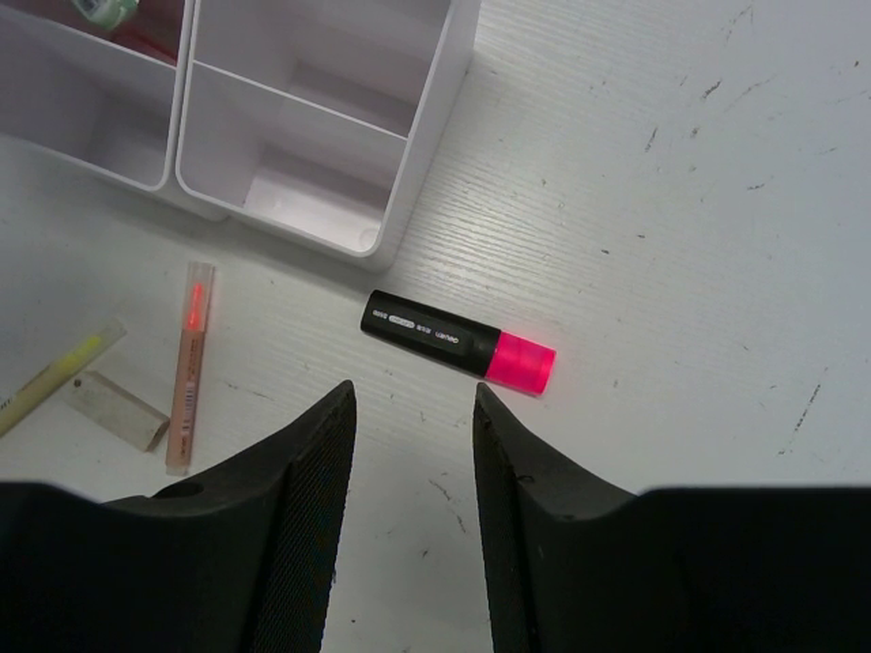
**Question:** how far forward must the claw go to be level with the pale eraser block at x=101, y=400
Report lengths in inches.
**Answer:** Approximately 2.9 in.

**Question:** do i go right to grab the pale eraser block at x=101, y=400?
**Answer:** Nope.

